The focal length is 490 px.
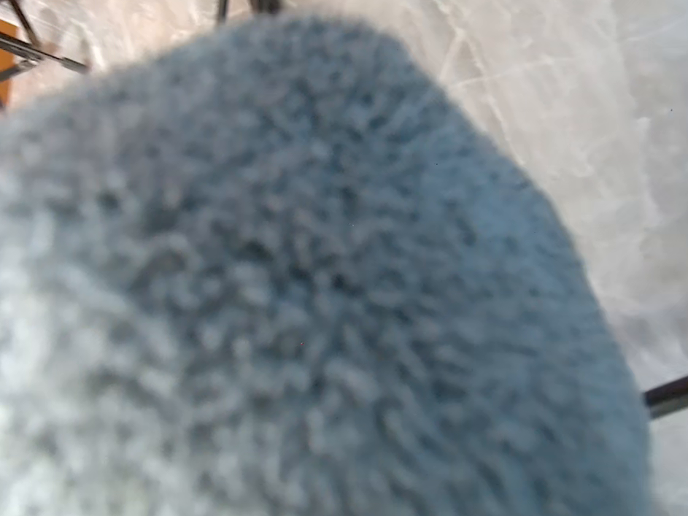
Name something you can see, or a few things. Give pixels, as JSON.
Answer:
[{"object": "grey cloth", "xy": [248, 366]}]

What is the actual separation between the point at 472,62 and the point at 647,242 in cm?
9.0

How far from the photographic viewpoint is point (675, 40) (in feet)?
0.58

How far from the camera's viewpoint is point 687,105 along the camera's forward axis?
0.17 metres

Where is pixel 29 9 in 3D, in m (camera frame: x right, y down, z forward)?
(-0.362, -0.267, 0.528)

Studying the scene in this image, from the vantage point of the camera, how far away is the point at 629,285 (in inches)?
6.80

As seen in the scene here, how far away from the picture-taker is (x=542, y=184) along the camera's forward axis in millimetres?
192

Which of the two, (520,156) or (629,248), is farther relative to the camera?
(520,156)

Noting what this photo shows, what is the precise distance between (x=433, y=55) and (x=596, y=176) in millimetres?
82

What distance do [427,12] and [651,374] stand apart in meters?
0.15

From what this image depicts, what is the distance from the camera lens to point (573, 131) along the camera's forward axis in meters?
0.19

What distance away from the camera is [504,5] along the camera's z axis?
210 millimetres

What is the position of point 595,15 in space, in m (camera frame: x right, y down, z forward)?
(0.081, -0.075, 0.192)

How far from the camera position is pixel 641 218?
0.17 meters

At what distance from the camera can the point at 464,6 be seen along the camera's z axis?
0.720 feet

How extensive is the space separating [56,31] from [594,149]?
508 mm
